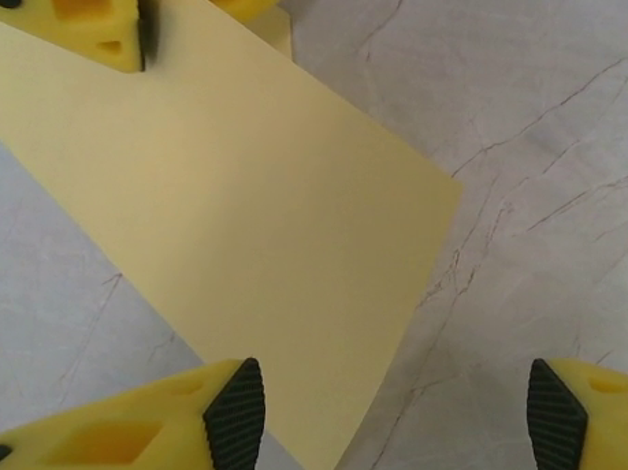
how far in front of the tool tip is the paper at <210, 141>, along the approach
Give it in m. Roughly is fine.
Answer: 0.05m
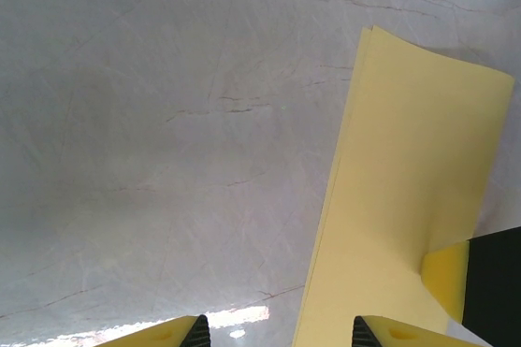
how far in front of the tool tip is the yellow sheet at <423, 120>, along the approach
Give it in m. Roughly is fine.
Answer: 0.12m
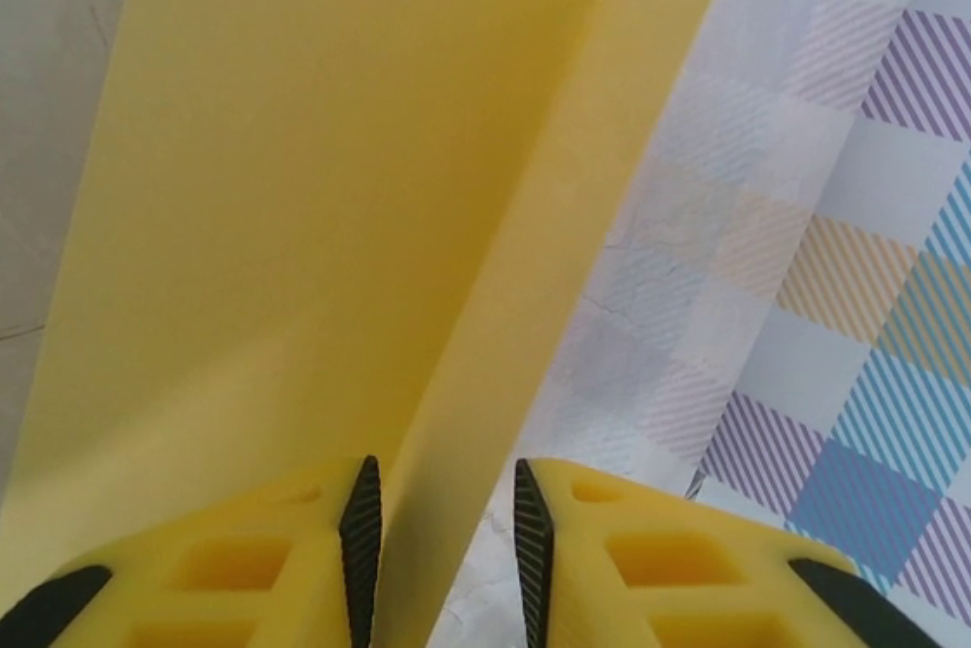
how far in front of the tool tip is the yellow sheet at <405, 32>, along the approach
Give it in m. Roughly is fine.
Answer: 0.05m
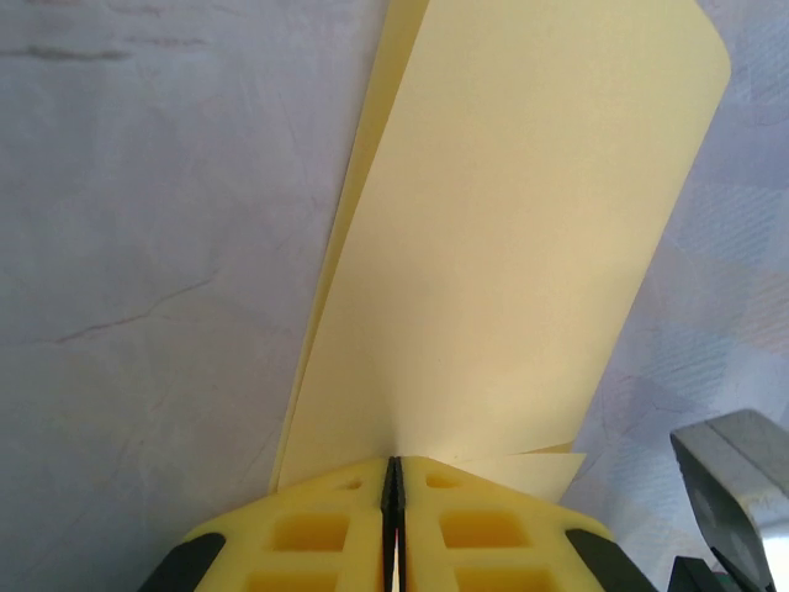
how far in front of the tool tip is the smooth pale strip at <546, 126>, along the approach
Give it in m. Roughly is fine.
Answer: 0.03m
